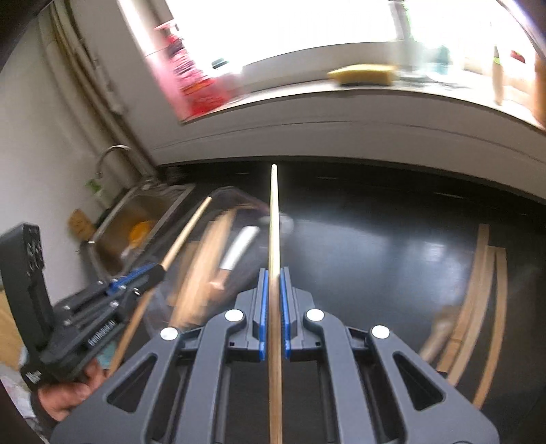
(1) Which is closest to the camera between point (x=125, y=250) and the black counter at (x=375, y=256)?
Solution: The black counter at (x=375, y=256)
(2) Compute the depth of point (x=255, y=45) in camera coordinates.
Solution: 33 cm
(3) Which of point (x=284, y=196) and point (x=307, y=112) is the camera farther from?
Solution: Point (x=284, y=196)
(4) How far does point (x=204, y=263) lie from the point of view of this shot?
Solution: 34 cm
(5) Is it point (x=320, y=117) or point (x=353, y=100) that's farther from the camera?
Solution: Point (x=320, y=117)
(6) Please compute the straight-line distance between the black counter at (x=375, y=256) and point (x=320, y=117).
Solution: 24 cm
